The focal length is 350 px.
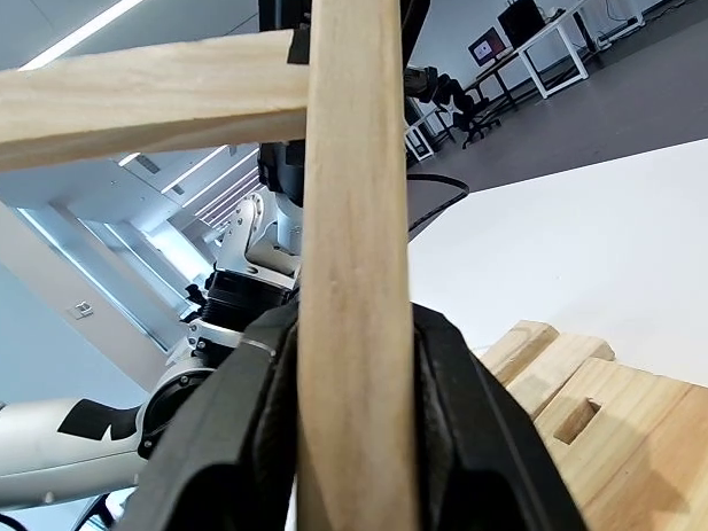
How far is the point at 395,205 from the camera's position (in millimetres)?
75

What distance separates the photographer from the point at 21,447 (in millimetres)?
243

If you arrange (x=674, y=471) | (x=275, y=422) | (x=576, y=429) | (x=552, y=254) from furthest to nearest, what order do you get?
(x=552, y=254) → (x=576, y=429) → (x=674, y=471) → (x=275, y=422)

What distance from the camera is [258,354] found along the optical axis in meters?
0.07

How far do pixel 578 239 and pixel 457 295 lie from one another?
0.510 feet

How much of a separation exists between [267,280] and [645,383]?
0.794 feet

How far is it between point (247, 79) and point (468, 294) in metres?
0.41

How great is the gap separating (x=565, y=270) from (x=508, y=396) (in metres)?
0.36

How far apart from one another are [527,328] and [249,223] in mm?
238

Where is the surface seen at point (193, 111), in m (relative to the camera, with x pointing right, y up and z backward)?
(-0.047, 0.045, -0.105)

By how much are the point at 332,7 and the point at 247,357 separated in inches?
3.25

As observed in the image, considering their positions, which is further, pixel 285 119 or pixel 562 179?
pixel 562 179

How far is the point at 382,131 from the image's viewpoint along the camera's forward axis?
3.14 inches

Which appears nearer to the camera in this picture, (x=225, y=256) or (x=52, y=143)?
(x=52, y=143)

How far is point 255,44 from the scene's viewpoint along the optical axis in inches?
4.40

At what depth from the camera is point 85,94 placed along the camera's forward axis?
0.10 metres

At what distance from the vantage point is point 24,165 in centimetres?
10.7

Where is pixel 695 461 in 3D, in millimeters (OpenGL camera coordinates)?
(160, -91, -153)

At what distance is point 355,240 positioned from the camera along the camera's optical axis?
7.3cm

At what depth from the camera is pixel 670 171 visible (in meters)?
0.37

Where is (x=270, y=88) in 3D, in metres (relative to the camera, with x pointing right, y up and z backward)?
(-0.025, 0.053, -0.109)

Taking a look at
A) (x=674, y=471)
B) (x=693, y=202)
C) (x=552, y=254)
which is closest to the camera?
(x=674, y=471)

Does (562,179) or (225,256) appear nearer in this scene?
(225,256)
